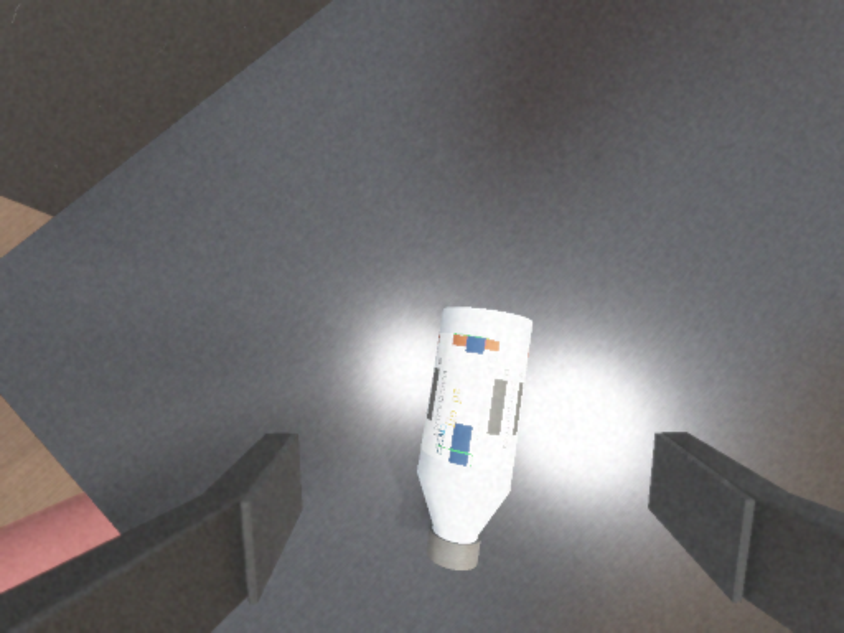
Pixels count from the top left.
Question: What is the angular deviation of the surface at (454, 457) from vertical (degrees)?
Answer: 65

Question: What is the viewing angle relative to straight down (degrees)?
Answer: 7

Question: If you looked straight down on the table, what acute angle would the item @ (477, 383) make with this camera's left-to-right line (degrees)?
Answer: 81

